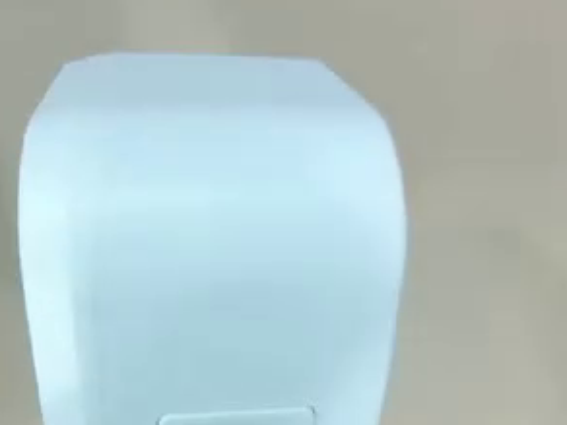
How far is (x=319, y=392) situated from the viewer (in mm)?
93

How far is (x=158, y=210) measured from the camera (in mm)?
81

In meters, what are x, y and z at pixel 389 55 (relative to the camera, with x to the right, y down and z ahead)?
(0.037, -0.053, 0.234)

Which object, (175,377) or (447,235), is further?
(447,235)

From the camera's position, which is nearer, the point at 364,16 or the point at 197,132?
the point at 197,132

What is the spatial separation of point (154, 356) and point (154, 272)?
0.46 inches

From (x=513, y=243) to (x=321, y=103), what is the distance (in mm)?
177

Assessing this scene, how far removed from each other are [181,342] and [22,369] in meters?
0.24

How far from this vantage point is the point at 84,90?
9.0 centimetres

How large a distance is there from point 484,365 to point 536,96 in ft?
0.34

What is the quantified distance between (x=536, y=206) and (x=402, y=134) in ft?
0.18

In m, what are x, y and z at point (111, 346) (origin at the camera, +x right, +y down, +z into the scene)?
(-0.021, 0.017, 0.085)

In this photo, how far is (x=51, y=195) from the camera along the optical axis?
0.260 ft

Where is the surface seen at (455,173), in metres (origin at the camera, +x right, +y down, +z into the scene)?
(0.061, -0.014, 0.244)

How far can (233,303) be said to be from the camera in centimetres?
8.6

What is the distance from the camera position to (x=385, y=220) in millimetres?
88

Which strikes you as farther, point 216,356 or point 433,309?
point 433,309

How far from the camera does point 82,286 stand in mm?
82

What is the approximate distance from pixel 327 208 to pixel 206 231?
15 millimetres

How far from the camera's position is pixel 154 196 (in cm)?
8.1

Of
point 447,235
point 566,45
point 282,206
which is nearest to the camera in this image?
point 282,206

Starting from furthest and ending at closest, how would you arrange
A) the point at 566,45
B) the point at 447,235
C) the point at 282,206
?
the point at 447,235 > the point at 566,45 > the point at 282,206

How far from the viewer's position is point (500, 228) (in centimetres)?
24.8
